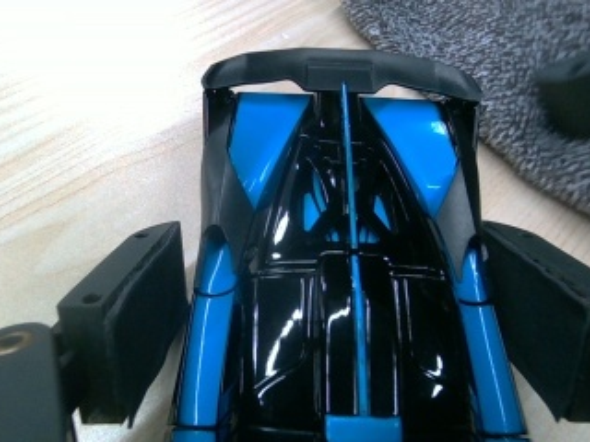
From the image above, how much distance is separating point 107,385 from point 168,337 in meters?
0.021

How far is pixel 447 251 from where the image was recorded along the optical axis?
0.078 m

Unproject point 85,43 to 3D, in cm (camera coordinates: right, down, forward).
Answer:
(-8.0, -6.8, 15.0)

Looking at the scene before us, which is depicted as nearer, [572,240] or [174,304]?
[174,304]

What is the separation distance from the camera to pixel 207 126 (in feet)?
0.298

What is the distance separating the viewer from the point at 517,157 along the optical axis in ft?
0.426

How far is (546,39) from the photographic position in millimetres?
144

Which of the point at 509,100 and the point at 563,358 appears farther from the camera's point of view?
the point at 509,100

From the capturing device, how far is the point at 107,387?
61 mm

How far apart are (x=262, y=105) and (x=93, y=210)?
6.1 centimetres

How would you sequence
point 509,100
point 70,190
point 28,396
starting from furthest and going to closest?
point 509,100
point 70,190
point 28,396

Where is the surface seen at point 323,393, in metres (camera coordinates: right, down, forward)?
(0.005, 0.029, 0.067)

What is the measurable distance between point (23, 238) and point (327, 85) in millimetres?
92

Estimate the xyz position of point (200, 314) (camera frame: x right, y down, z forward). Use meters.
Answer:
(-0.017, 0.017, 0.073)

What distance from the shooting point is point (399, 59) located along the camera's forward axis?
0.301ft

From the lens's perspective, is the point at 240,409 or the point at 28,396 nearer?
the point at 28,396

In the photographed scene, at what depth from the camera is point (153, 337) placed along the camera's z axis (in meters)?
0.074

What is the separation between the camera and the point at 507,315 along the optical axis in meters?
0.078

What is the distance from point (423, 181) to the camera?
8.3cm

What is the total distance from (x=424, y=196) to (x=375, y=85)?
0.028 metres

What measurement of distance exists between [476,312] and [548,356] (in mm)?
13

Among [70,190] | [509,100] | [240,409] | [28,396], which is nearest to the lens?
[28,396]

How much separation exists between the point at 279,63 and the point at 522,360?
0.257 ft
